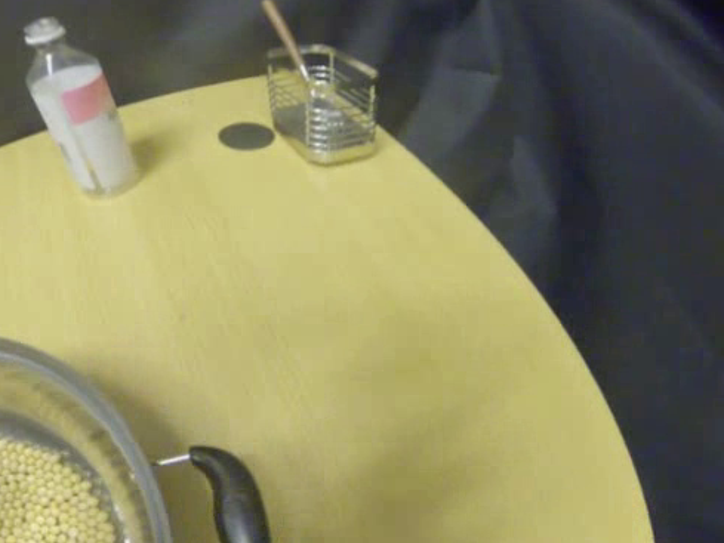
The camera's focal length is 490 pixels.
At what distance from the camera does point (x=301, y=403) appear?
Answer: 27.5 centimeters.
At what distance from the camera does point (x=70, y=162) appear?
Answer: 34.3 centimeters.
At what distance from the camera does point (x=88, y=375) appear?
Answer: 25.9 centimeters.
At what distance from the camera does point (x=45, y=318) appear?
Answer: 28.3 centimeters.
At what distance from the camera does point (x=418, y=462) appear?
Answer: 26.4 centimeters.
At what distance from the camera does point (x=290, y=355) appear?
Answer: 29.6 centimeters.
